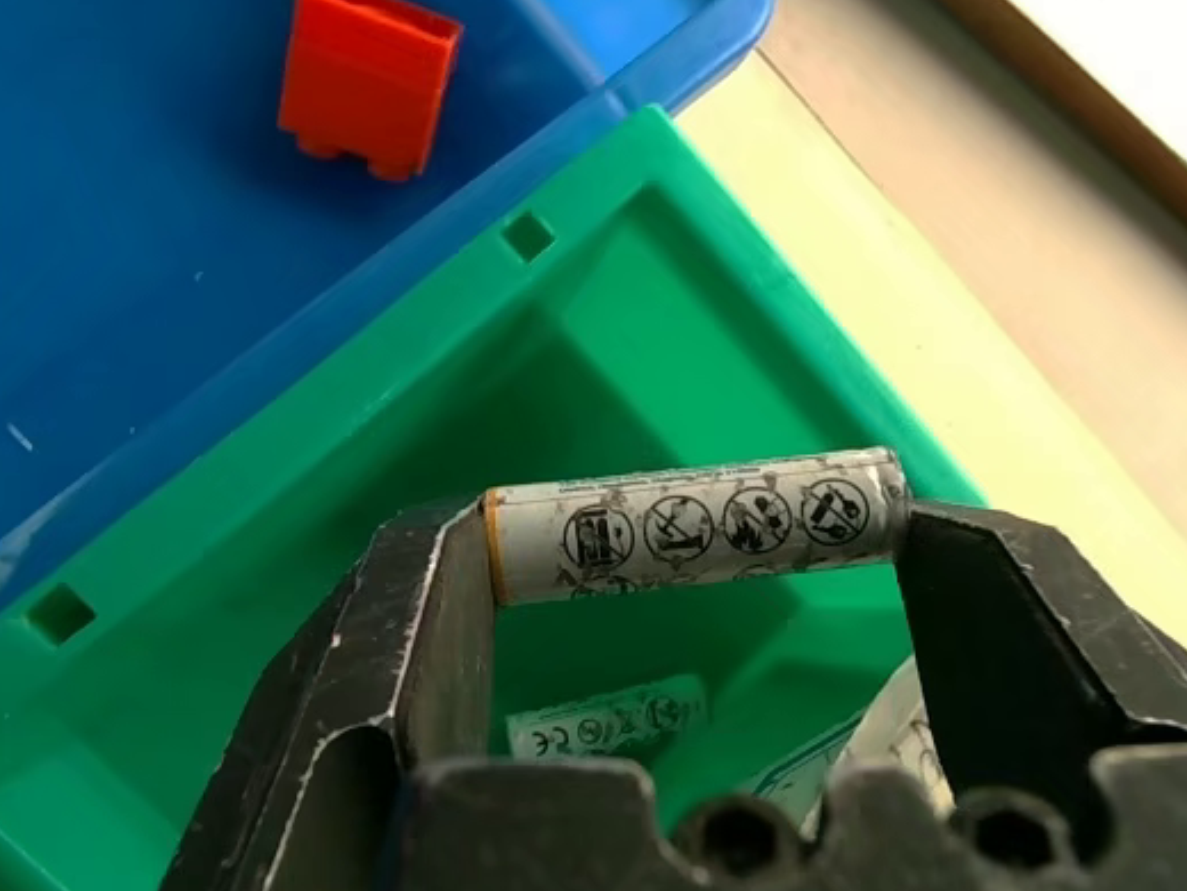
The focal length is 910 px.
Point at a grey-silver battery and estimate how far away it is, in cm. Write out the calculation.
Position in the image: (624, 533)
Edges: (693, 472), (704, 581)
Span in the image = √((704 - 693)² + (581 - 472)²) = 110 px
Actual span ≈ 1.2 cm
Depth = focal length · actual span / span in the image = 910 · 1.2 / 110 = 9.9 cm
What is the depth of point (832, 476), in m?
0.102
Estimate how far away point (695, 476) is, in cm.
10.3
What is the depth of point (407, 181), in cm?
19.1
